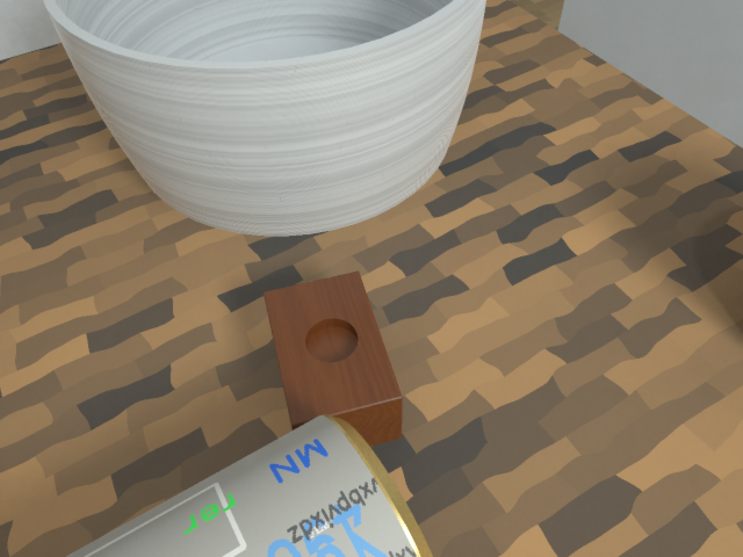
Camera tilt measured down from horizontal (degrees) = 50 degrees
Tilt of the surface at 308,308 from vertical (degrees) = 90 degrees
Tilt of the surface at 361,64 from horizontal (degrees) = 89 degrees
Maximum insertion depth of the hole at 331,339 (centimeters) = 0.6 cm
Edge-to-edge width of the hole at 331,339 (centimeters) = 2.1 cm
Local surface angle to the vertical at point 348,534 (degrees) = 71 degrees
